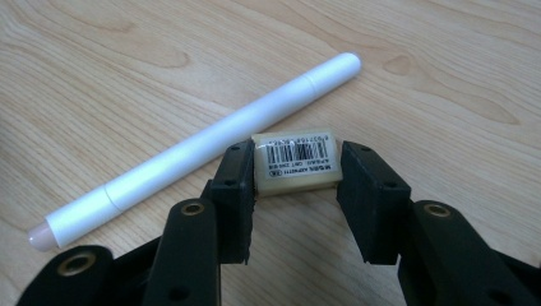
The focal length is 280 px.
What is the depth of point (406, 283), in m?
0.069
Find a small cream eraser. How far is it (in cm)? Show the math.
Position in the image: (295, 162)
Edges: (294, 131), (298, 190)
Size in the image = √((298 − 294)² + (190 − 131)²) = 59 px
True size ≈ 2.3 cm
Distance = focal length × true size ÷ size in the image = 280 × 2.3 ÷ 59 = 10.9 cm
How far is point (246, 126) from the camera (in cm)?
11.4
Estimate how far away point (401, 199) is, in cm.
6.8
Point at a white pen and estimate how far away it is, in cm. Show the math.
Position in the image: (192, 149)
Edges: (33, 244), (355, 56)
Size in the image = √((355 − 33)² + (244 − 56)²) = 373 px
True size ≈ 14.5 cm
Distance = focal length × true size ÷ size in the image = 280 × 14.5 ÷ 373 = 10.9 cm
